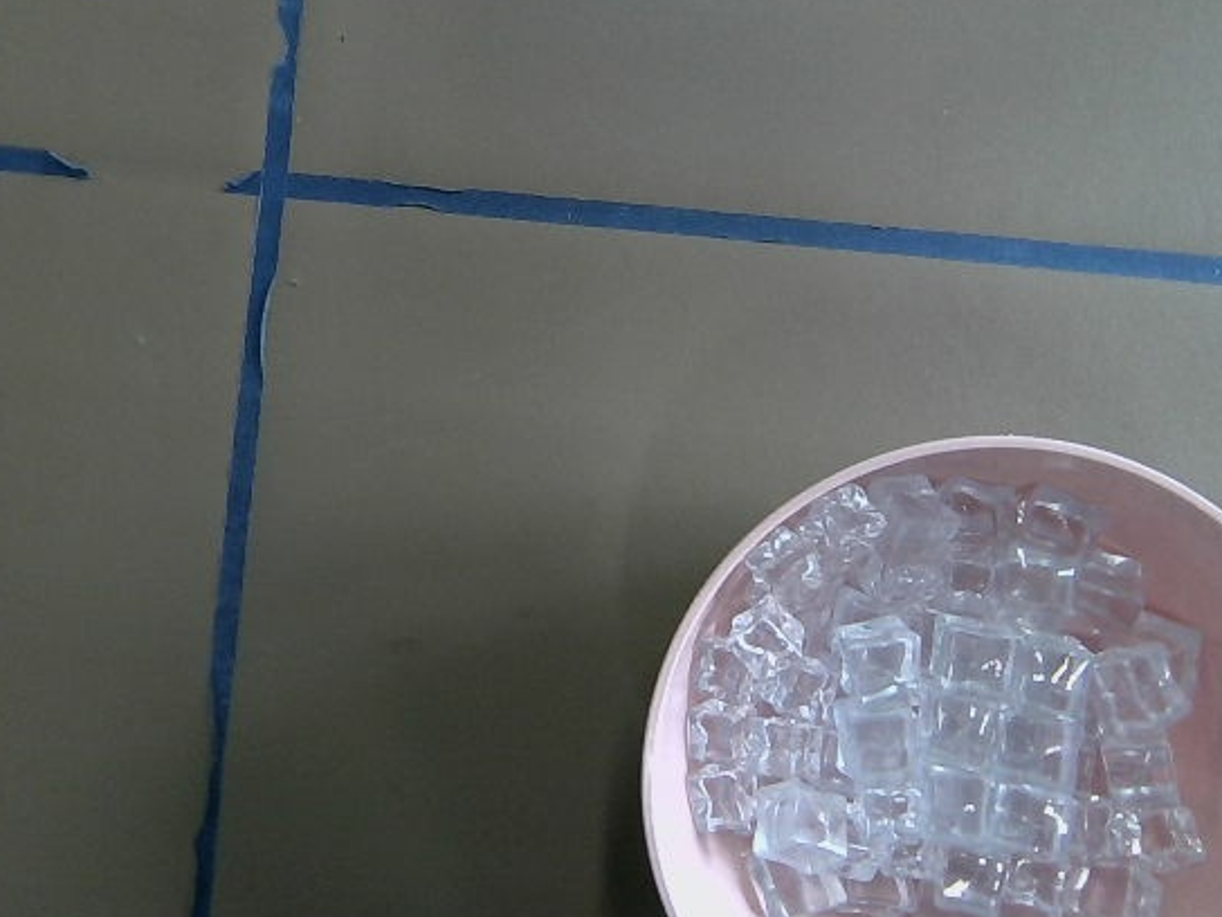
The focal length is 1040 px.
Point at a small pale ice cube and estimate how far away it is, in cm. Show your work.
Pixel: (722, 794)
Endpoints: (721, 767), (721, 830)
Size in pixels = 830 - 767 = 63 px
Real size: about 2.0 cm
Depth = focal length * real size / size in pixels = 1040 * 2.0 / 63 = 33.0 cm
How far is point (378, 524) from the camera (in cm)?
40.3
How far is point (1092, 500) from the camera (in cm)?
33.2
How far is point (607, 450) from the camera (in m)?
0.397
